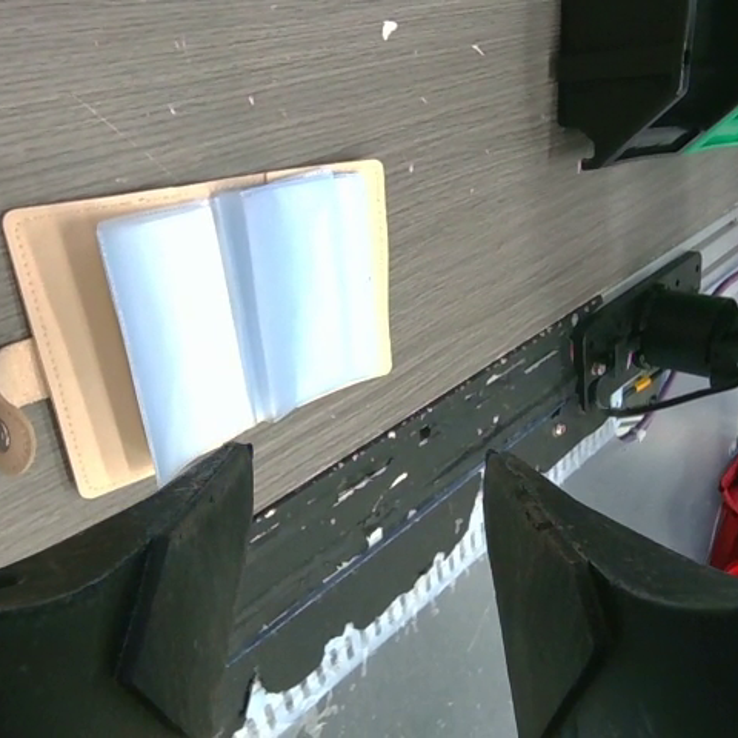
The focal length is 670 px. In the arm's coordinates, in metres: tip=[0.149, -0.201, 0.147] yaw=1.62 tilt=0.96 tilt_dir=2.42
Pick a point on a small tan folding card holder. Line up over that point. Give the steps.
Small tan folding card holder: at (66, 365)
Spot straight below the gripper: (130, 366)
Offset right in the image ≈ -0.018 m
Offset up in the image ≈ 0.001 m
Image right, in the arm's axes = (cos(yaw), sin(yaw)) = (cos(1.62), sin(1.62)) = (-0.049, 0.999)
Image up, in the arm's axes = (-sin(yaw), cos(yaw)) = (-0.999, -0.049)
Move = offset right · image right + offset up · image up = -0.018 · (-0.049, 0.999) + 0.001 · (-0.999, -0.049) = (0.000, -0.018) m
Goal = tip + move = (0.149, -0.201) + (0.000, -0.018) = (0.149, -0.219) m
Length of the move = √(0.000² + (-0.018)²) = 0.018 m
Lined up before the move (within 0.02 m)? 0.018 < 0.02, so yes
